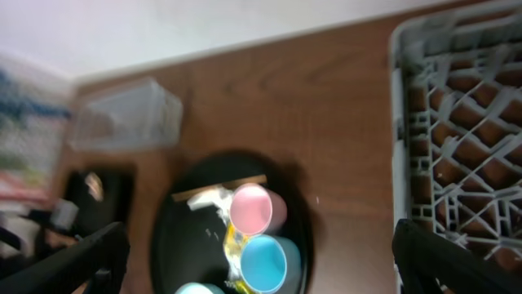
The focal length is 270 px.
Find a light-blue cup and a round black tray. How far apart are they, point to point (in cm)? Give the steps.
Light-blue cup: at (271, 256), depth ≈ 44.5 cm
Round black tray: at (188, 254), depth ≈ 54.5 cm
Difference in the image plane ≈ 17.1 cm
Depth difference = 54.5 - 44.5 = 10.0 cm
Distance = sqrt(difference in the image plane^2 + depth difference^2) = sqrt(17.1^2 + 10.0^2) = 19.8 cm
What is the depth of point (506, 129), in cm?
34.1
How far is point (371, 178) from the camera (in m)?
0.416
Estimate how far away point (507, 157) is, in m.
0.333
